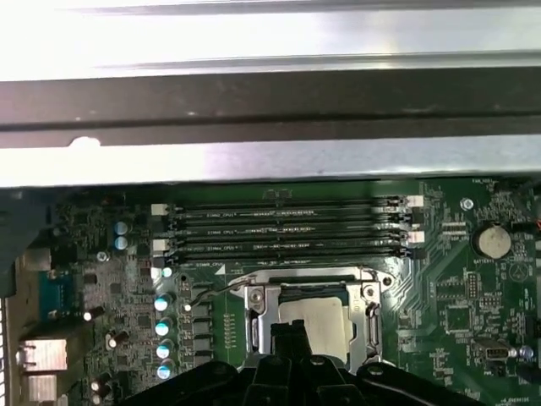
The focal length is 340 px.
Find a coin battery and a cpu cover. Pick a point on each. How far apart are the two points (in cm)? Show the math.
Coin battery: at (492, 241), depth ≈ 20.3 cm
Cpu cover: at (258, 309), depth ≈ 20.4 cm
Offset in the image plane ≈ 14.9 cm
Depth offset = 20.4 - 20.3 = 0.1 cm
Distance = √(offset in the image plane² + depth offset²) = √(14.9² + 0.1²) = 14.9 cm
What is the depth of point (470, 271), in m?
0.209
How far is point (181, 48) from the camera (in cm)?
22.9
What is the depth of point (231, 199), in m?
0.206
